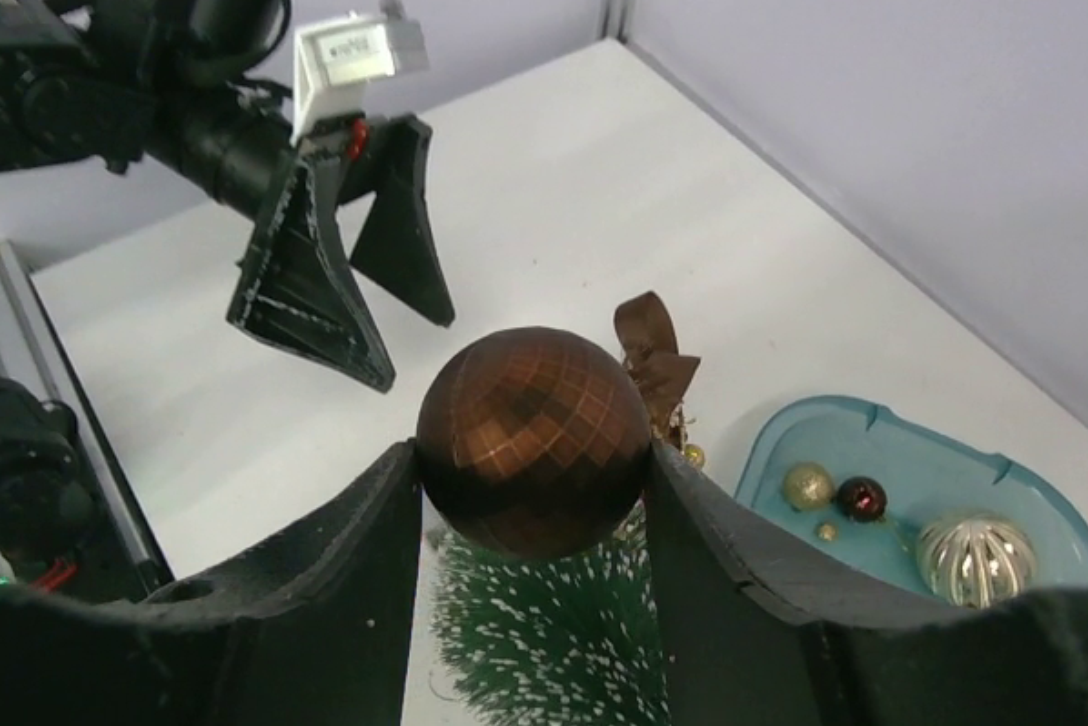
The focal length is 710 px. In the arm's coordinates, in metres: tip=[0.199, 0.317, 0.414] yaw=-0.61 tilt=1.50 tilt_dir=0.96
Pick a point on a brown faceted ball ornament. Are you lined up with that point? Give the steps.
Brown faceted ball ornament: pixel (535, 426)
Spot straight below the gripper: (535, 457)
Gap right in the image: about -0.001 m
Gap up in the image: about -0.004 m
Image right, in the arm's axes = (cos(yaw), sin(yaw)) = (cos(-0.61), sin(-0.61)) = (0.820, -0.573)
Image up, in the arm's axes = (-sin(yaw), cos(yaw)) = (0.573, 0.820)
Move = gap right * image right + gap up * image up = -0.001 * (0.820, -0.573) + (-0.004) * (0.573, 0.820) = (-0.003, -0.003) m
Goal = tip + move = (0.199, 0.317) + (-0.003, -0.003) = (0.196, 0.314) m
Length of the move = sqrt((-0.003)^2 + (-0.003)^2) = 0.004 m
Lined up (within 0.02 m)? 0.004 < 0.02, so yes
